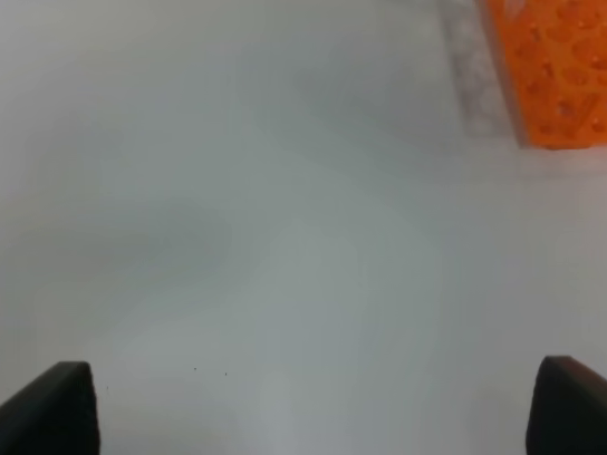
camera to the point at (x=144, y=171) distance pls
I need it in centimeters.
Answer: 42 centimetres.
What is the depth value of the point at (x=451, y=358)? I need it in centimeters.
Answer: About 36 centimetres from the camera.
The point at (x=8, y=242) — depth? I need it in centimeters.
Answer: Estimated at 39 centimetres.
